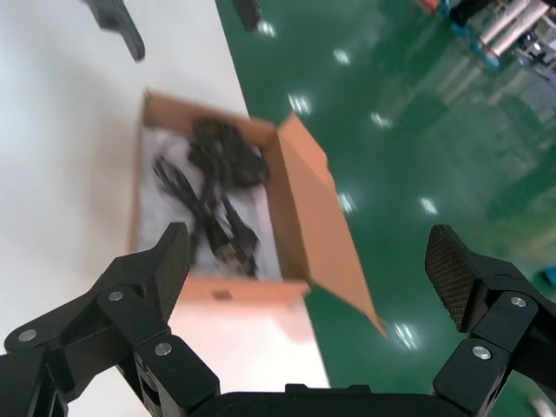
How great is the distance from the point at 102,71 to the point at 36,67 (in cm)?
7.1

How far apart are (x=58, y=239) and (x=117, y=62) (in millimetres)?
274

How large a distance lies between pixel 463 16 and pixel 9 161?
4497 millimetres

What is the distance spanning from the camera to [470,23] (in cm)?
393.9

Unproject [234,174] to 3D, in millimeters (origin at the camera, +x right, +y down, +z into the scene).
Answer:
(-52, -41, 458)

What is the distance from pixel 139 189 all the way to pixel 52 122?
121 mm

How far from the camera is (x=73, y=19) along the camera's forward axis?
51.7 centimetres

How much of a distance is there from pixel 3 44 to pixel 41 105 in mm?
100

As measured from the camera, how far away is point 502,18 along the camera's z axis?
3.67 metres

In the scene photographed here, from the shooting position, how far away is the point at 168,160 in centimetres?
44.5

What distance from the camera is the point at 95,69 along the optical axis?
18.98 inches

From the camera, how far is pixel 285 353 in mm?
371

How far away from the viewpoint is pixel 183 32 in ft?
1.98

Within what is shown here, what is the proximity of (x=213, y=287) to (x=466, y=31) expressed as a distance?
446.8 centimetres

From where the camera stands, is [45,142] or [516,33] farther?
[516,33]

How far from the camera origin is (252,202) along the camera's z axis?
1.504ft

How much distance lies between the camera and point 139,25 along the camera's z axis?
569 mm

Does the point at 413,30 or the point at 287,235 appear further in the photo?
the point at 413,30

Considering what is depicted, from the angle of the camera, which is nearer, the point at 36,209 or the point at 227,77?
the point at 36,209

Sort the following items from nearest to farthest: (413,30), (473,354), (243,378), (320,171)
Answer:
1. (473,354)
2. (243,378)
3. (320,171)
4. (413,30)

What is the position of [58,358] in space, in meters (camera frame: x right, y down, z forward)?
(-0.050, 0.034, 0.087)

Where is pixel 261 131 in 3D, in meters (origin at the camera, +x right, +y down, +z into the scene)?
(-0.022, -0.101, 0.503)

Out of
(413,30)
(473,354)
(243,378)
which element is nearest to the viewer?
(473,354)
